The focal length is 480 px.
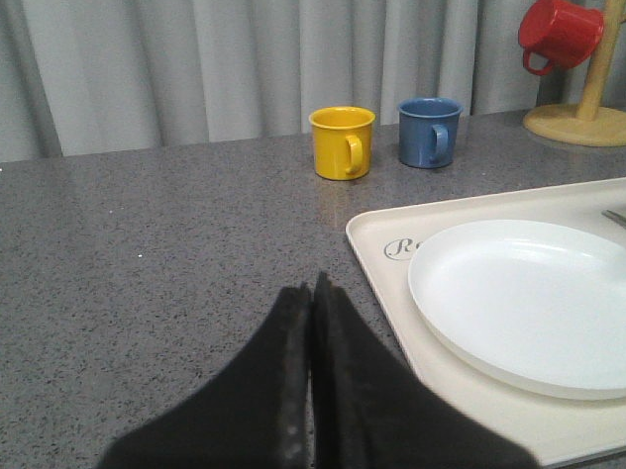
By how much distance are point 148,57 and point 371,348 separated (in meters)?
0.66

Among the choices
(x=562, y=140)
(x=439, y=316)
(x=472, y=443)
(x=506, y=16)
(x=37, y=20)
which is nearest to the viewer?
(x=472, y=443)

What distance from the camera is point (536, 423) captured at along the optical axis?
28.2cm

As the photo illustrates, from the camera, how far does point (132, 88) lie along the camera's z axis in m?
0.65

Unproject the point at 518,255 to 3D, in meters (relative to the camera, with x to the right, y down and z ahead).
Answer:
(0.176, 0.018, 0.420)

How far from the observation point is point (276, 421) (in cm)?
6.5

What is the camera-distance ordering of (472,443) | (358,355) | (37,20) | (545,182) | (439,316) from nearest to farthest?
(472,443) < (358,355) < (439,316) < (545,182) < (37,20)

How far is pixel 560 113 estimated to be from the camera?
2.370ft

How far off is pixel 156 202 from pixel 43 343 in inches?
8.77

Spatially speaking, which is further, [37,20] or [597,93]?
[597,93]

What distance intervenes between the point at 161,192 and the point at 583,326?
0.44 metres

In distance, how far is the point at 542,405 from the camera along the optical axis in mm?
292

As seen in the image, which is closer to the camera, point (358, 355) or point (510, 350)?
point (358, 355)

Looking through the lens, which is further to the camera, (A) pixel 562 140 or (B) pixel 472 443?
(A) pixel 562 140

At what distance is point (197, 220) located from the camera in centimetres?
50.7

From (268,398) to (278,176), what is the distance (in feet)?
1.75

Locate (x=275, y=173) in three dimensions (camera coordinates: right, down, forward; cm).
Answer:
(-4.6, -7.6, 60.2)

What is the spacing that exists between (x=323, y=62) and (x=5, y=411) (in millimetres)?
561

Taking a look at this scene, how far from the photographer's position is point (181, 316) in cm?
37.6

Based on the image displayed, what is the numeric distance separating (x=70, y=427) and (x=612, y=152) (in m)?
0.65

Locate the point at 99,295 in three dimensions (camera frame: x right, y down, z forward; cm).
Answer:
(-17.4, 4.9, 40.2)

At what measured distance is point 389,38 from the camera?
27.25 inches

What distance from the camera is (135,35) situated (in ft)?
2.06
